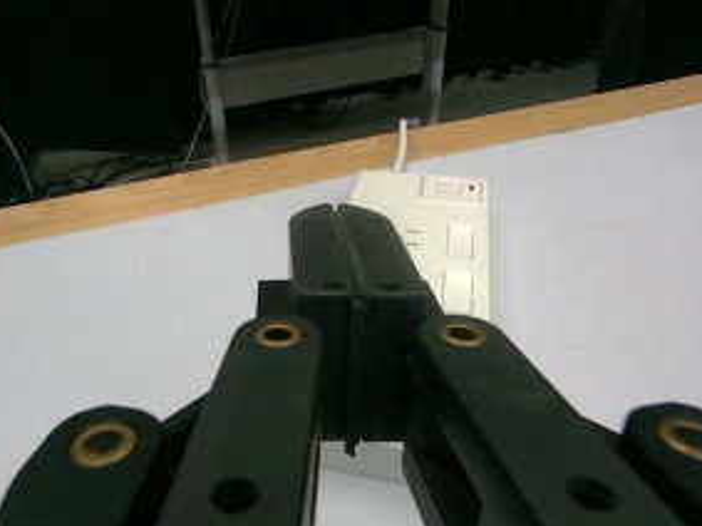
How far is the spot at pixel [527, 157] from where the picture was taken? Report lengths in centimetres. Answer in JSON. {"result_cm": 45.1}
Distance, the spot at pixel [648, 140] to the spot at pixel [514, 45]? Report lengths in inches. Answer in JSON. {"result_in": 88.8}
